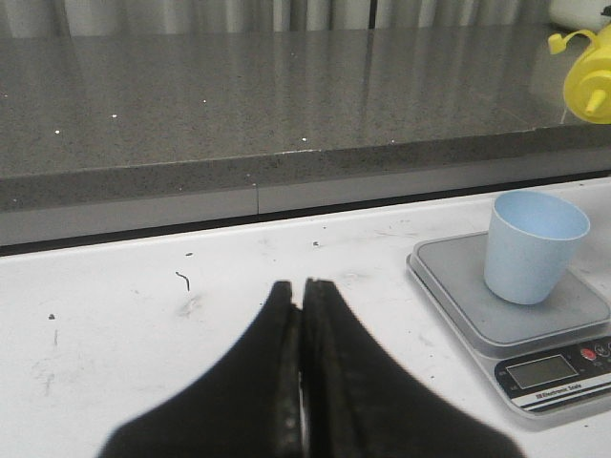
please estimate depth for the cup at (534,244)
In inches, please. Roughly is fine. 15
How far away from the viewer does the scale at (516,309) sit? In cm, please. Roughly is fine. 42
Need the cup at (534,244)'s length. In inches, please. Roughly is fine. 4
